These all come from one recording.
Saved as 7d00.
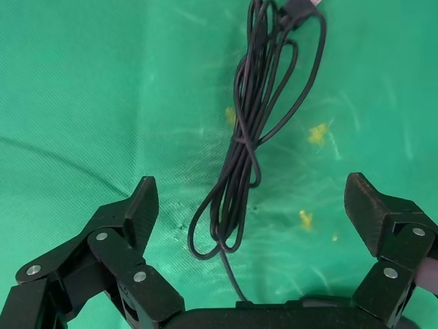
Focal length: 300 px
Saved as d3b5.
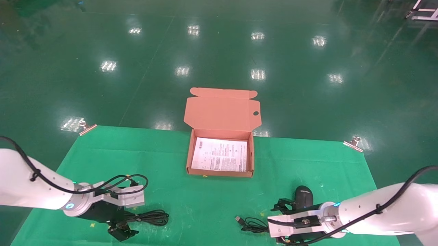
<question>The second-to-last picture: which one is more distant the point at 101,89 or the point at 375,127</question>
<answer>From the camera's viewpoint, the farther of the point at 101,89 and the point at 375,127 is the point at 375,127.</answer>
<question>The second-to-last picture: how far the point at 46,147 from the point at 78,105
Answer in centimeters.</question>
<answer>A string stretched from the point at 46,147 to the point at 78,105 would measure 2.8 cm.</answer>
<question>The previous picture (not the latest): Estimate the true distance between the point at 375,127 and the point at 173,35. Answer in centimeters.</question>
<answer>In the real scene, the point at 375,127 and the point at 173,35 are separated by 14.3 cm, point to point.</answer>
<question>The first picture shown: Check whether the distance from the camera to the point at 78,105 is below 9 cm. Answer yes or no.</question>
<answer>No.</answer>
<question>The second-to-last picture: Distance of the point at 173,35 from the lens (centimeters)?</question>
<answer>Measured from the camera, the point at 173,35 is 16.6 cm away.</answer>
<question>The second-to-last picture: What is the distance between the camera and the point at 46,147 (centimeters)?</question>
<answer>The camera sees the point at 46,147 at a depth of 16.2 cm.</answer>
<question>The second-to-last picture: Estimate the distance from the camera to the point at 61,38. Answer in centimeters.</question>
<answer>Seen from the camera, the point at 61,38 lies at a depth of 15.6 cm.</answer>
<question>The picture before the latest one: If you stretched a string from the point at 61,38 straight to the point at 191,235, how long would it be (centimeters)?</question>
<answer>The estimated distance from the point at 191,235 to the point at 61,38 is 12.7 cm.</answer>
